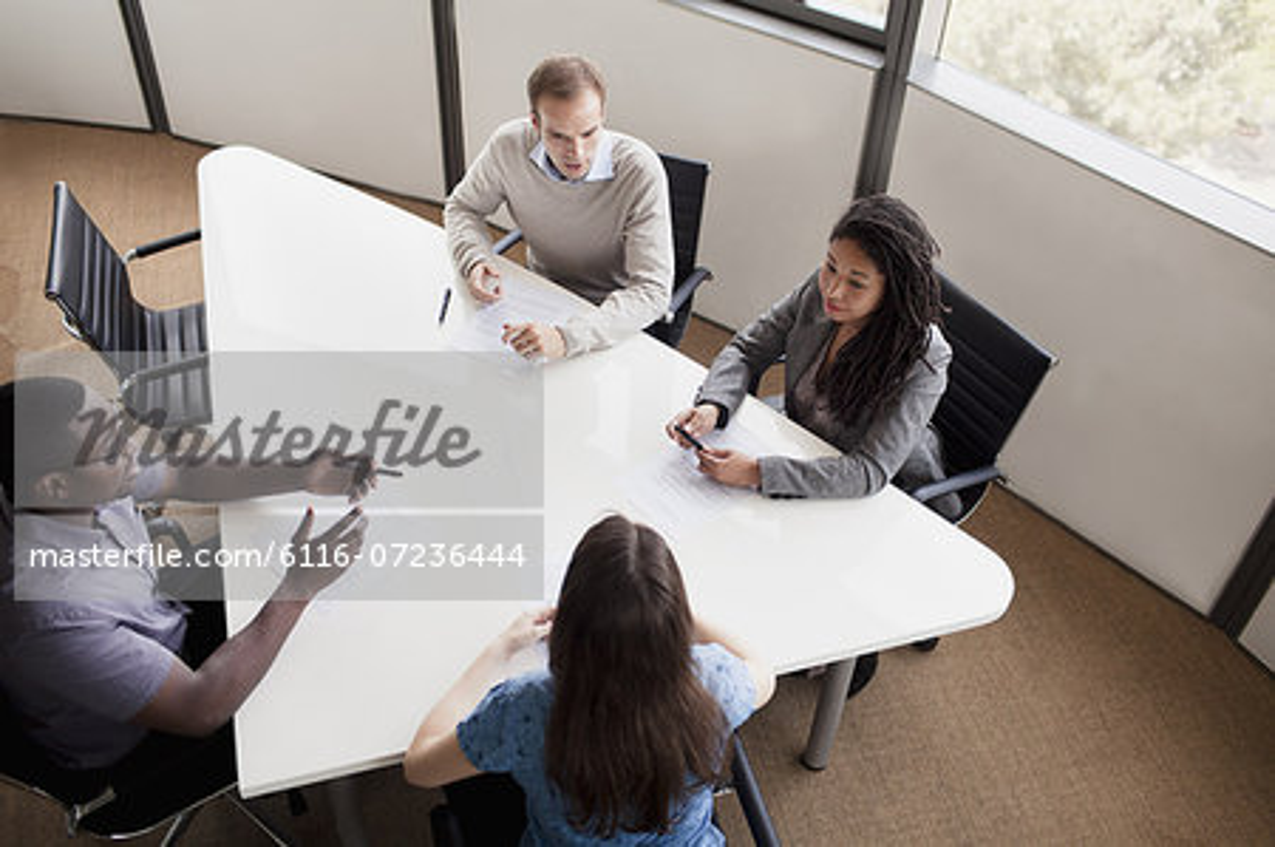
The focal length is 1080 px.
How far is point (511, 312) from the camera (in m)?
2.53
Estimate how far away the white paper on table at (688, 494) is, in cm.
212.1
